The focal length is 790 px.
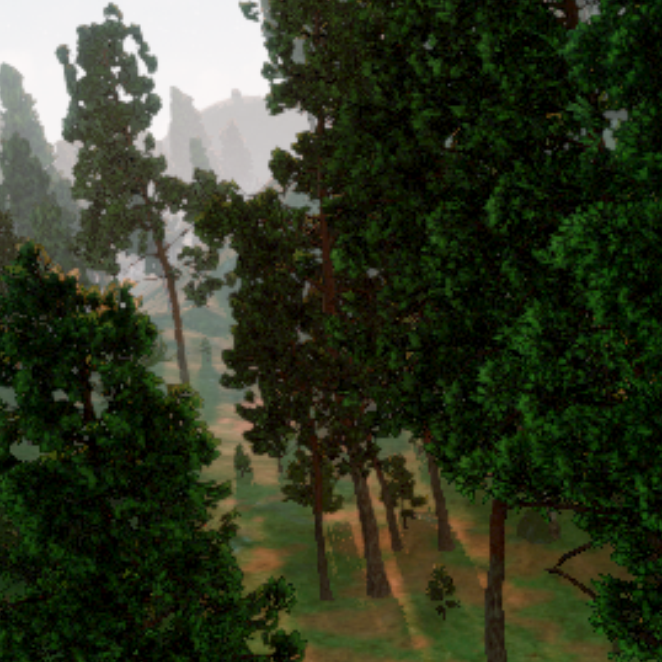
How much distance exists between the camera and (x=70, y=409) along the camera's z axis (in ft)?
55.6

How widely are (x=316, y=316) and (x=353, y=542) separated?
74.5 feet

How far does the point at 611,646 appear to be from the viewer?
44513 mm

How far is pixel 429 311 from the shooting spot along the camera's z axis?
1107 inches

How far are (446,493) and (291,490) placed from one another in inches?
591

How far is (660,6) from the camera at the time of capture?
14265mm

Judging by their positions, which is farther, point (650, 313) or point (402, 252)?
point (402, 252)

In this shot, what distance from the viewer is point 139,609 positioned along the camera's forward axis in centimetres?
1684

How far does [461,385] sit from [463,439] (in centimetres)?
161

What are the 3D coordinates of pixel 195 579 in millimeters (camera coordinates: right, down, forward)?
(-3044, 5563, 16988)

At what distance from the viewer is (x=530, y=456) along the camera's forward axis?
16.2 metres

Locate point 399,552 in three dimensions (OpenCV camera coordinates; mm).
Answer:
(4920, 16451, 57464)

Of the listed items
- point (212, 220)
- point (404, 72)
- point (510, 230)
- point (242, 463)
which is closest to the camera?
point (510, 230)

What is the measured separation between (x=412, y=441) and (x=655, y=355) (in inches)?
2435

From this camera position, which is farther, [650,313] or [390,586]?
[390,586]

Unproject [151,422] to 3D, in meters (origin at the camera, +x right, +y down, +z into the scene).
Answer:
(-4.02, 2.06, 17.11)

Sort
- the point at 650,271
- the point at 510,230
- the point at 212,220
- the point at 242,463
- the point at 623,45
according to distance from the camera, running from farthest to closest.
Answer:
the point at 242,463 → the point at 212,220 → the point at 510,230 → the point at 650,271 → the point at 623,45

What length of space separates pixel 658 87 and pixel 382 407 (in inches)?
744

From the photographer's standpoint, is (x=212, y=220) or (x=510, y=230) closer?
(x=510, y=230)

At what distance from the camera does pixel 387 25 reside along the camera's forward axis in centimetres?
2927

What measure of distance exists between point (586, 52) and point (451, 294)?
1015 cm

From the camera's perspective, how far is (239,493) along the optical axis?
228 feet

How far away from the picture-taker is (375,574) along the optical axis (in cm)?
5116
